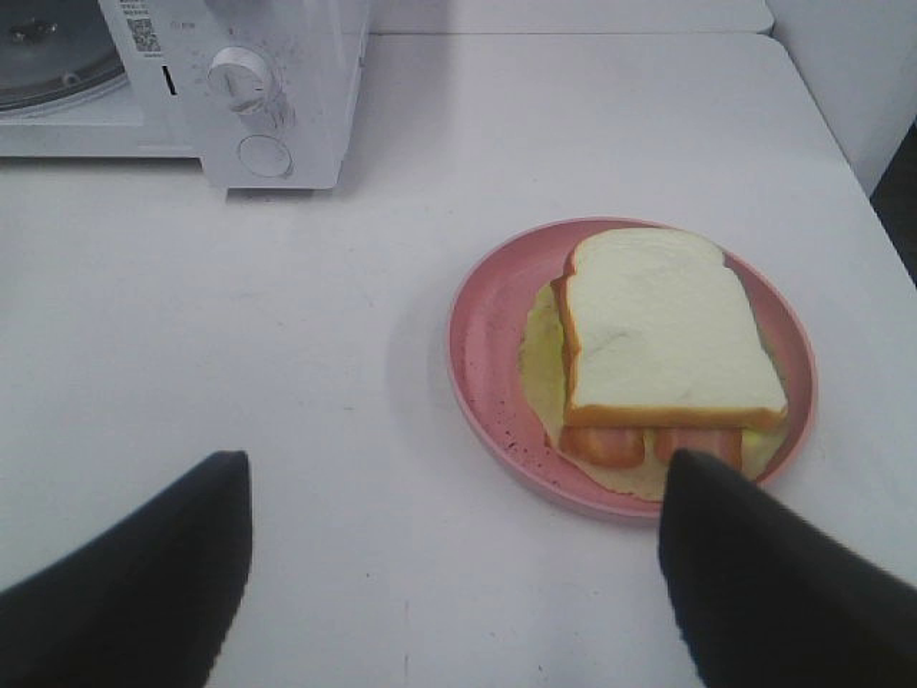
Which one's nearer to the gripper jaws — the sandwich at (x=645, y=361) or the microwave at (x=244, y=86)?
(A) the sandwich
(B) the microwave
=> (A) the sandwich
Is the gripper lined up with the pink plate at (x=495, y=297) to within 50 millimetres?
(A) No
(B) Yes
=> (A) No
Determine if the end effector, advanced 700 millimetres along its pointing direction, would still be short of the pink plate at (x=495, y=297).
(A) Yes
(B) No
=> (B) No
